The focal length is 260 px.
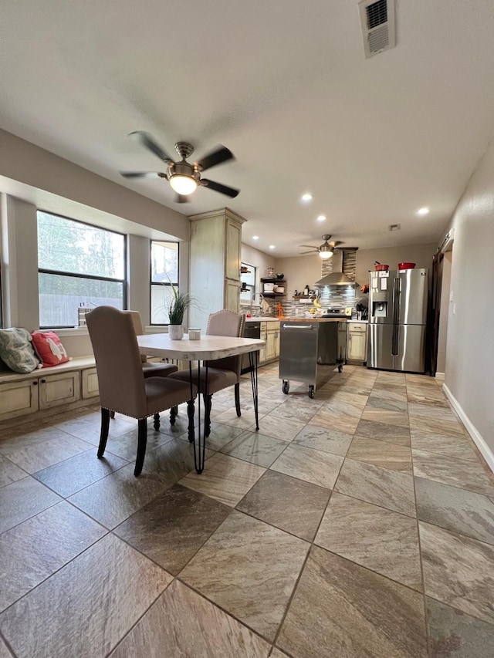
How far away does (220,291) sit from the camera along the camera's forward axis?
4.07 m

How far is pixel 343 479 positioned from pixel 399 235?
4829mm

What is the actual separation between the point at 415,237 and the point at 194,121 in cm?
475

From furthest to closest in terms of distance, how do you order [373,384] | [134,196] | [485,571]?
1. [373,384]
2. [134,196]
3. [485,571]

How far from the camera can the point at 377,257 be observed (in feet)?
19.2

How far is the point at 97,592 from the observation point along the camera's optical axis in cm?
96

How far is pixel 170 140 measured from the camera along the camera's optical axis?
2318 mm

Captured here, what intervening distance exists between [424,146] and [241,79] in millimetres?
1741

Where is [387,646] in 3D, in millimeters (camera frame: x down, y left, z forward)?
(983, -433, 810)

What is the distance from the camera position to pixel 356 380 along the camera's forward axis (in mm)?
4211

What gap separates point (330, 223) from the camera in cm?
439

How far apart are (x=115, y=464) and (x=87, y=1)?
8.48 feet

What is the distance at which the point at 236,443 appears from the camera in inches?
81.7

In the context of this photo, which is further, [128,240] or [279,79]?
[128,240]

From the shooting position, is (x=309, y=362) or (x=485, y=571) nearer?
(x=485, y=571)

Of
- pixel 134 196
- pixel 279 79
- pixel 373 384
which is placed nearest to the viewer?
pixel 279 79

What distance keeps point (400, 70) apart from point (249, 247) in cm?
440

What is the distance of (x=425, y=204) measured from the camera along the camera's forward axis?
356cm

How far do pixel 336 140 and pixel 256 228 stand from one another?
2521 millimetres

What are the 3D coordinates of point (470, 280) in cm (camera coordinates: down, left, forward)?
(-47, -216, 254)

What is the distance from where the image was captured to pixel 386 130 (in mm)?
2162

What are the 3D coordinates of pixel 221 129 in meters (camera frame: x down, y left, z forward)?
(-1.65, 0.21, 2.18)

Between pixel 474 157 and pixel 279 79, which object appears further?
pixel 474 157
